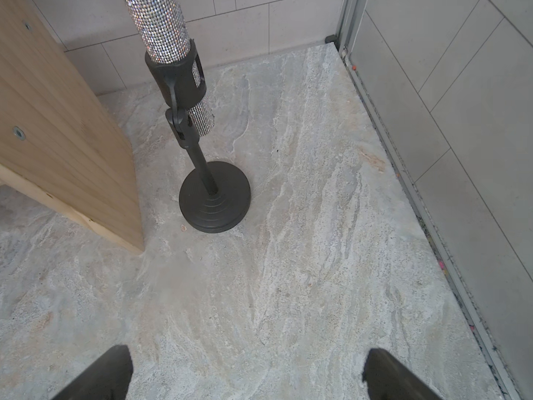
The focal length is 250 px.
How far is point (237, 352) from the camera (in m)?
0.316
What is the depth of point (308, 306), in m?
0.329
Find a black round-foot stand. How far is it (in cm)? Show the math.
Location: (214, 213)
Edges: (182, 213), (248, 181)
Apparent size = √((248 − 182)² + (213 − 181)²) = 73 px
Physical size ≈ 11.1 cm
Distance = focal length × physical size / apparent size = 250 × 11.1 / 73 = 38.0 cm
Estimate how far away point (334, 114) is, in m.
0.434
